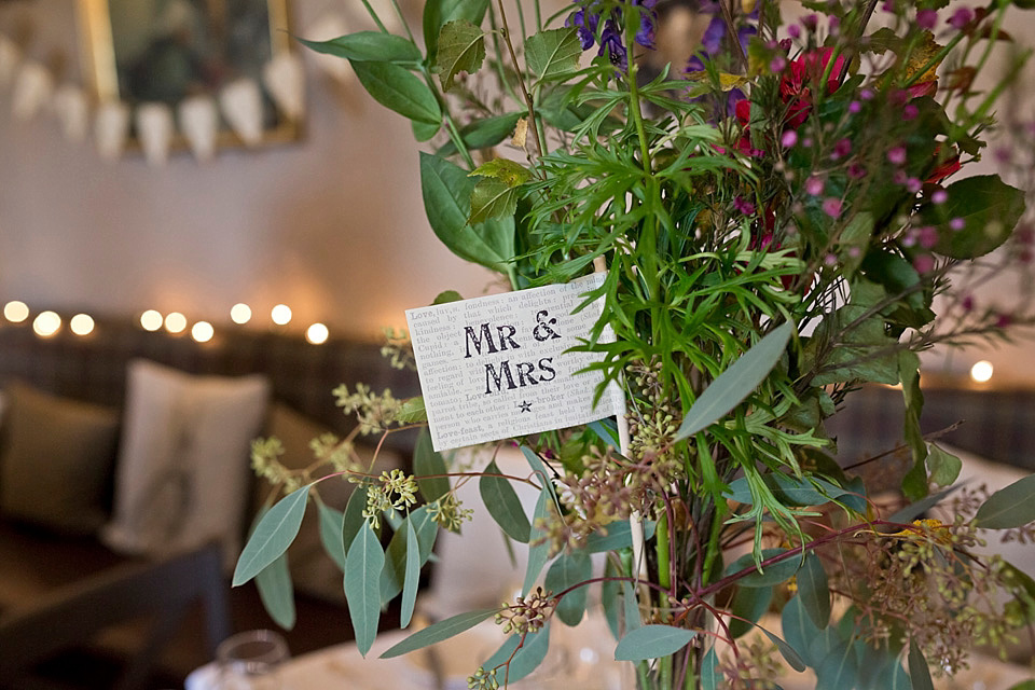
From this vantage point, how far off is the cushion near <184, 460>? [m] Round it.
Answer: 3.01 m
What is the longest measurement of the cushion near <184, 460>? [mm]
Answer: 430 mm
